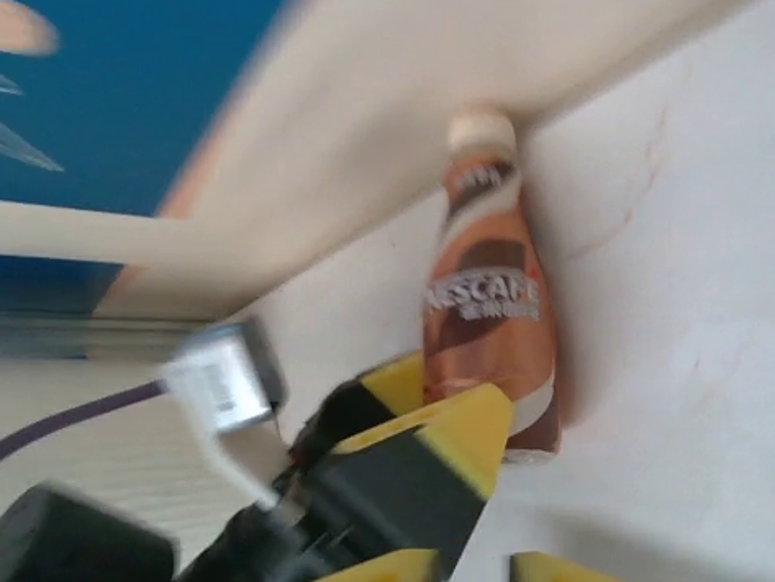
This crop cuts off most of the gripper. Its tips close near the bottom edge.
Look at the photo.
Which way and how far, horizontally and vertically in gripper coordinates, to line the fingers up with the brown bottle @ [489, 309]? To center the brown bottle @ [489, 309] on the tool axis, the gripper moves 0.7 cm right and 3.1 cm down.
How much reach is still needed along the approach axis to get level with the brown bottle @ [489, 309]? I'd say 17.2 cm.
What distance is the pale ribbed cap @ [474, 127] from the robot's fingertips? About 26.2 cm from the pale ribbed cap @ [474, 127].
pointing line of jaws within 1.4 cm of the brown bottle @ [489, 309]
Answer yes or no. No.
